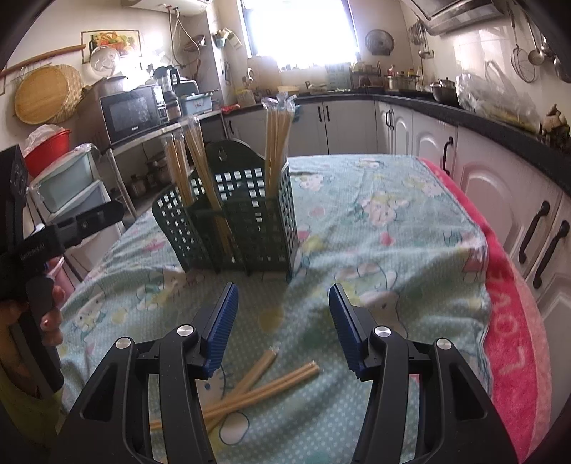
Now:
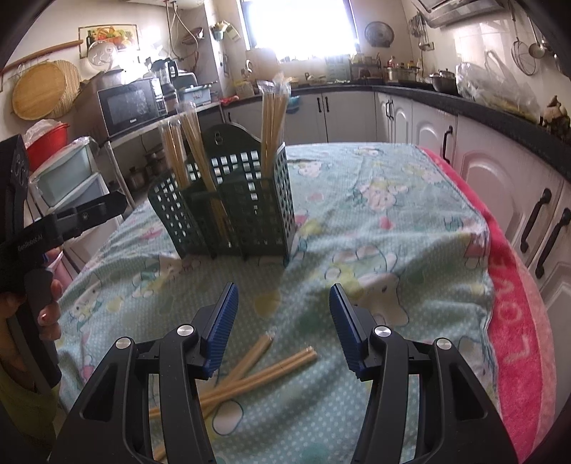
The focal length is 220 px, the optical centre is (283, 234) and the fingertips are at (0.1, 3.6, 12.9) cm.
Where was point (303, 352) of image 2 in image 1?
[307, 366]
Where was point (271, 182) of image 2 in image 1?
[275, 202]
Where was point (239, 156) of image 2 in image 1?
[243, 173]
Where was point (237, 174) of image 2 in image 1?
[241, 191]
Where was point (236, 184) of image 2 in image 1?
[241, 203]
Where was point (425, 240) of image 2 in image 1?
[425, 257]
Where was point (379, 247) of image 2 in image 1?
[379, 264]
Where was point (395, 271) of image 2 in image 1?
[395, 288]
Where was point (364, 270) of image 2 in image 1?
[365, 287]
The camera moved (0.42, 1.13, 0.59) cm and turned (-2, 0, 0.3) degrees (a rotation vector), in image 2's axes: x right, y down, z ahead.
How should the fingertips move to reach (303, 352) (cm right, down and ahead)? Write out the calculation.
In image 1: (307, 366)
Lens distortion: too large to triangulate
Depth ≈ 16.5 cm
Right of the camera ≈ 1.7 cm
Down from the camera ≈ 9.9 cm
Offset = (right, down, depth) − fingertips = (1.7, 9.9, 16.5) − (0.1, 3.6, 12.9) = (1.6, 6.3, 3.6) cm
If I closed now, would that point be between the fingertips? no
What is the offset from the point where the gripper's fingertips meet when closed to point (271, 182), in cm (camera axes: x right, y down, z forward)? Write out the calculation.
In image 1: (275, 202)
Lens distortion: too large to triangulate
Depth ≈ 21.1 cm
Right of the camera = (x − centre x) × depth / focal length = (271 − 283) × 21.1 / 220 = -1.2 cm
Down from the camera = (y − centre y) × depth / focal length = (182 − 234) × 21.1 / 220 = -5.0 cm
Offset = (right, down, depth) − fingertips = (-1.2, -5.0, 21.1) − (0.1, 3.6, 12.9) = (-1.3, -8.6, 8.2) cm
If I closed now, would that point be between the fingertips? no
